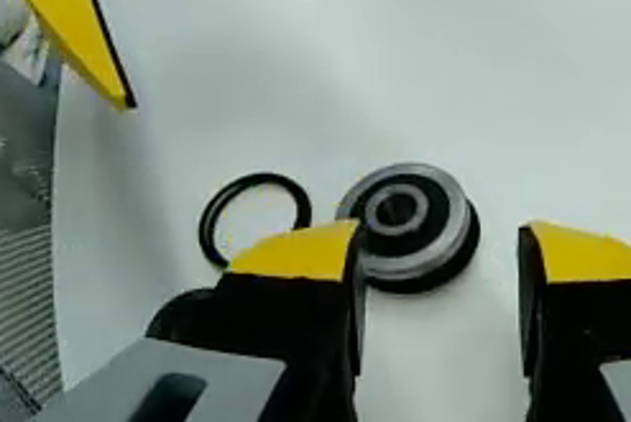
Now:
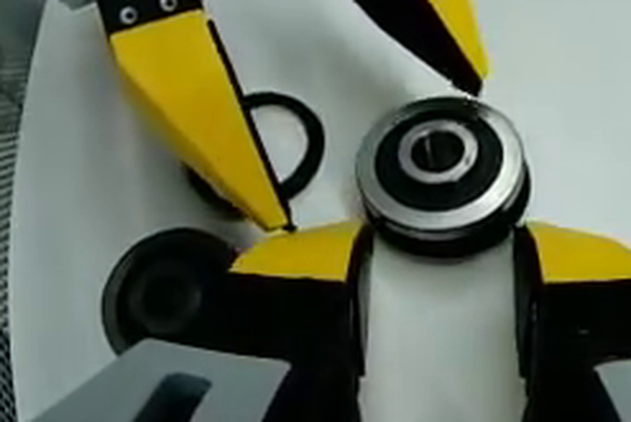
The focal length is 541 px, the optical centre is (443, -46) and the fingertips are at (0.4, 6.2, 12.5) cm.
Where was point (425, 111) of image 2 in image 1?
[387, 177]
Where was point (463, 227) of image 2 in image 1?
[419, 268]
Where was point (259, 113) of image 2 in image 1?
[254, 192]
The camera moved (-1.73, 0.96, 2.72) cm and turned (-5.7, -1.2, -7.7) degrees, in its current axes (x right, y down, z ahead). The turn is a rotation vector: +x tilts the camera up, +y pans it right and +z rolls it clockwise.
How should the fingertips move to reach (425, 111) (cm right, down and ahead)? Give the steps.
Same point in image 1: (387, 177)
Lens distortion: too large to triangulate
Depth by eye: about 13.8 cm
Right of the camera = (x - centre x) * depth / focal length = (425 - 443) * 13.8 / 541 = -0.5 cm
Down from the camera = (y - centre y) * depth / focal length = (111 - (-46)) * 13.8 / 541 = 4.0 cm
From the fingertips = (right, down, depth) - fingertips = (-0.5, 4.0, 13.8) - (0.4, 6.2, 12.5) = (-0.9, -2.2, 1.3) cm
Would the fingertips close on that exact spot? no
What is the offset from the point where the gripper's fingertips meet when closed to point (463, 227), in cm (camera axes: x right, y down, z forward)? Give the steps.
Same point in image 1: (419, 268)
Lens distortion: too large to triangulate
Depth by eye: about 11.2 cm
Right of the camera: about 0.5 cm
Down from the camera: about 6.2 cm
From the fingertips = (right, down, depth) - fingertips = (0.5, 6.2, 11.2) - (0.4, 6.2, 12.5) = (0.1, 0.0, -1.3) cm
Would the fingertips close on that exact spot? yes
